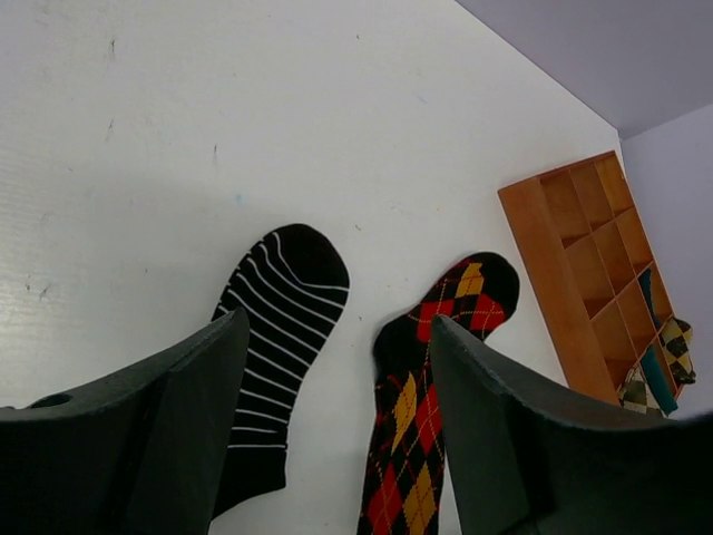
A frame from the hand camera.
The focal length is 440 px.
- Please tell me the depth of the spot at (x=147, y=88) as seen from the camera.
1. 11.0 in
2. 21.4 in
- 1
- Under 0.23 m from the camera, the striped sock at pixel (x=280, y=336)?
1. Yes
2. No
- 2
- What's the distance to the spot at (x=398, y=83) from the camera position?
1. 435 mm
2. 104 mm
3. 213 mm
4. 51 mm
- 1
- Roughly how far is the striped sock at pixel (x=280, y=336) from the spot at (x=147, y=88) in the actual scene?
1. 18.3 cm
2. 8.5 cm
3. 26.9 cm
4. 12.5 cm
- 1
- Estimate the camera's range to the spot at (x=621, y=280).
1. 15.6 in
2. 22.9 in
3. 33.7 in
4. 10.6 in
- 2
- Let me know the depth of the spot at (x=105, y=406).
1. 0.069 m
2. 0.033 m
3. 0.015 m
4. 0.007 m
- 1
